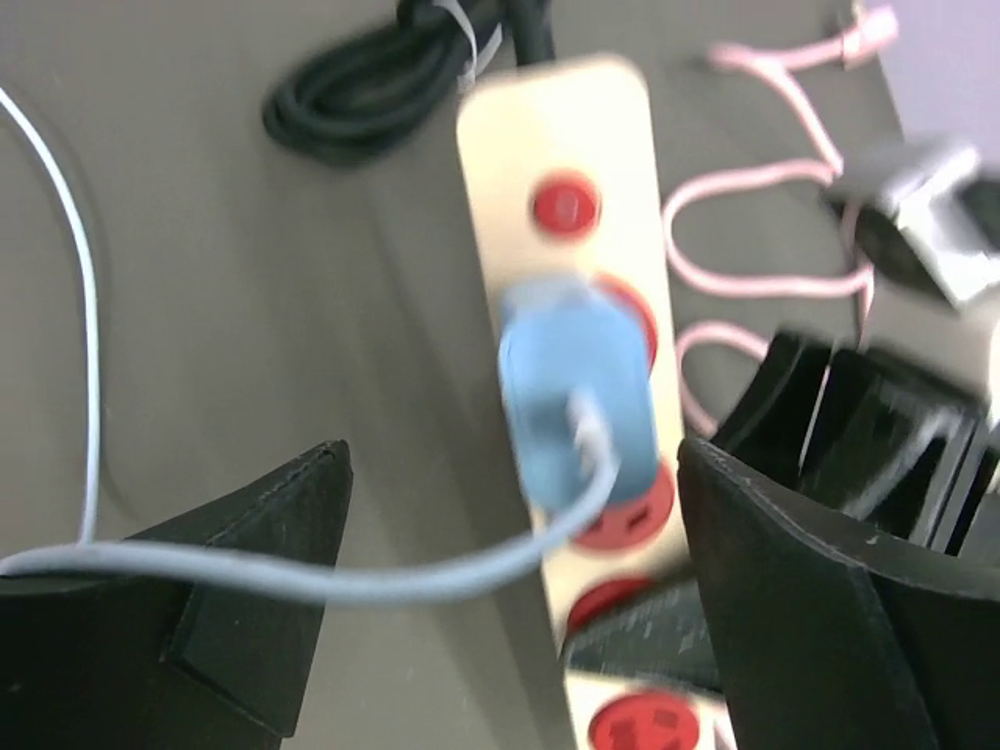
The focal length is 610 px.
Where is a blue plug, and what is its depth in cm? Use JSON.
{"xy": [571, 339], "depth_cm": 11.4}
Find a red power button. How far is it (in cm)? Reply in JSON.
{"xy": [567, 199], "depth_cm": 14.3}
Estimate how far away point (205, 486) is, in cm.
20.7
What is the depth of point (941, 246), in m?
0.153
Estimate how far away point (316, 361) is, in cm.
23.2
